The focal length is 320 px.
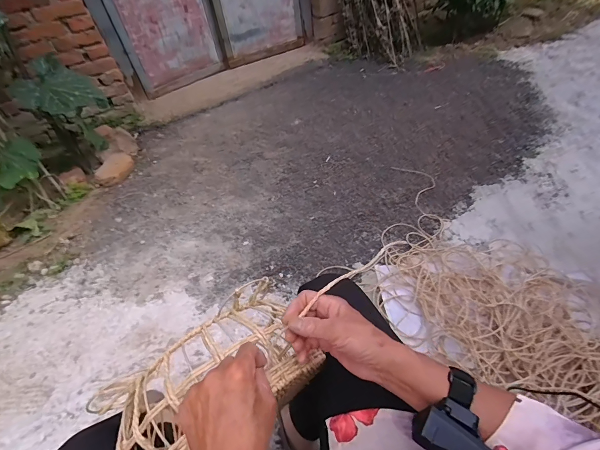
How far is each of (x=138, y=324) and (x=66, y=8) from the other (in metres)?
1.706

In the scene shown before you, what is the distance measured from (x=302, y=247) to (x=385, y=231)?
0.326m

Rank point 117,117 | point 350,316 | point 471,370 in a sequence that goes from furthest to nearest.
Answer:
point 117,117 > point 471,370 > point 350,316

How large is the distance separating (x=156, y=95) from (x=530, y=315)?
2405 millimetres

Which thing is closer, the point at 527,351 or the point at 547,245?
the point at 527,351

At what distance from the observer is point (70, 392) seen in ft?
2.954

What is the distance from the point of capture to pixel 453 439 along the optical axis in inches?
11.39

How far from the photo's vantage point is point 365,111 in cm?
193.4

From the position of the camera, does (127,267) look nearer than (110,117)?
Yes

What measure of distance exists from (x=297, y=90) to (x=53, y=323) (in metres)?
1.896

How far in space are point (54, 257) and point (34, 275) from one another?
0.303 feet

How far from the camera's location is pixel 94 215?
1.441 metres

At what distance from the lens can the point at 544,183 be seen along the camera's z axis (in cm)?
137.5

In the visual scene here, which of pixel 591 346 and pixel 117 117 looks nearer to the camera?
pixel 591 346

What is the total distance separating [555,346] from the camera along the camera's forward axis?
82.3 cm

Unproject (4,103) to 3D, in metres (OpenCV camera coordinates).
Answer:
(-1.512, -0.620, 1.623)

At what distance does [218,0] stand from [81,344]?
7.346 feet

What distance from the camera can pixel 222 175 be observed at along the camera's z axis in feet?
5.126

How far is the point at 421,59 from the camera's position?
2.412 m

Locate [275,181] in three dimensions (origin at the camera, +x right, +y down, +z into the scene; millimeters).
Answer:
(-117, -206, 1510)

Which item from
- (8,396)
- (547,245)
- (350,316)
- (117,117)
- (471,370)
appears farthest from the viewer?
(117,117)

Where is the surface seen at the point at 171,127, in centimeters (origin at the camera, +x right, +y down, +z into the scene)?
(-79.2, -60.3, 195.0)

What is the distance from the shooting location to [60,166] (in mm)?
1817
